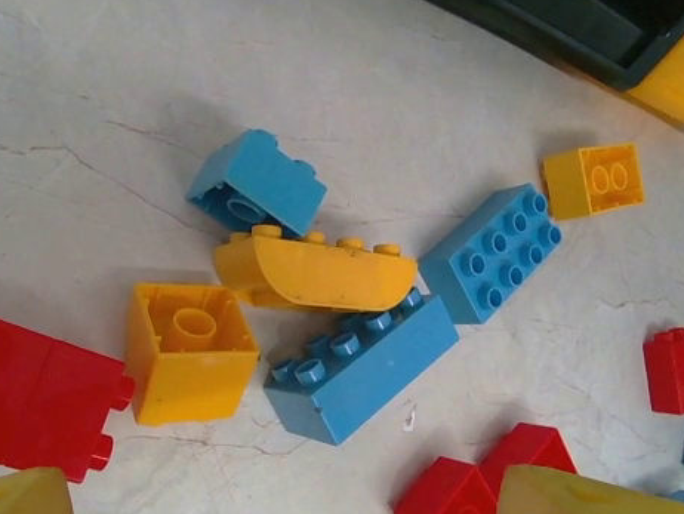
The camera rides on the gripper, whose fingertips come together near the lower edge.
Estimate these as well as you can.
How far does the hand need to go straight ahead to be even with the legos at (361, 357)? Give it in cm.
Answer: 8.8cm
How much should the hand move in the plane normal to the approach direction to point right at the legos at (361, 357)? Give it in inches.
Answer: right by 1.0in, down by 1.3in
